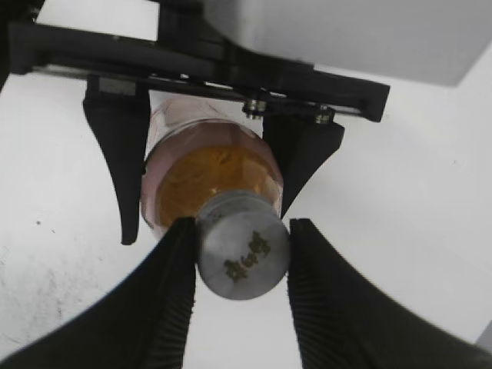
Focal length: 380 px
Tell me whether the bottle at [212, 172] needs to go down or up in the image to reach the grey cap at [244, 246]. Down
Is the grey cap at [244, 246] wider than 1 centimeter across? Yes
